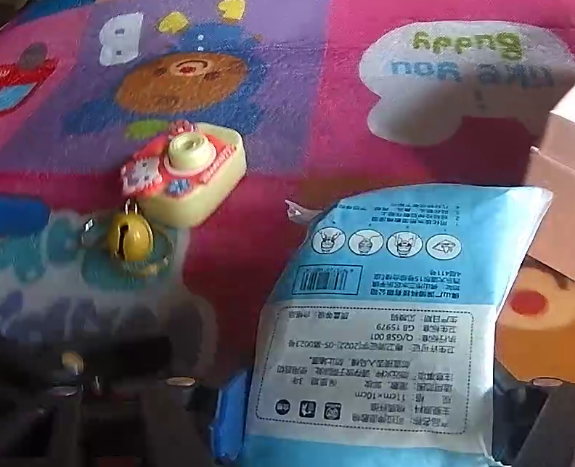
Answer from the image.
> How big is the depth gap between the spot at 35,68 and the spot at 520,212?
10.6 inches
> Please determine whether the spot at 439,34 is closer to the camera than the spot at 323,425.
no
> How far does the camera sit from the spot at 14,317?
8.4 inches
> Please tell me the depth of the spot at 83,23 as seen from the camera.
15.7 inches
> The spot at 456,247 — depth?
4.8 inches
